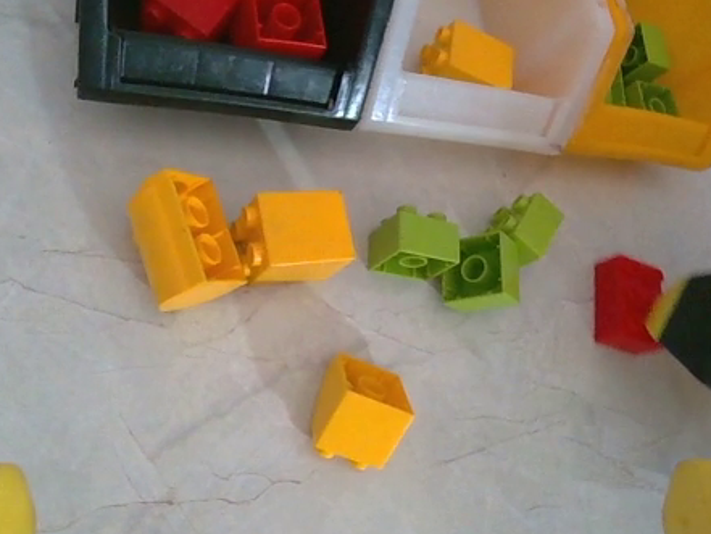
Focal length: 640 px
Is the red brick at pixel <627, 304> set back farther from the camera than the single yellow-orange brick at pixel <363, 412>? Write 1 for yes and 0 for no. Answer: 1
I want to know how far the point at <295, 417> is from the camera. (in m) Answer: 0.266 m
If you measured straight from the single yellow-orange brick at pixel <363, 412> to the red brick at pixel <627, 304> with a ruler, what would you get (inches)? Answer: 6.8 in
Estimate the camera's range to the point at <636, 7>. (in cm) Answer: 43.1 cm
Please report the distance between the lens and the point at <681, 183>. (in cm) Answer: 42.6 cm
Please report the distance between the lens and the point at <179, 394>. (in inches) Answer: 9.8 in
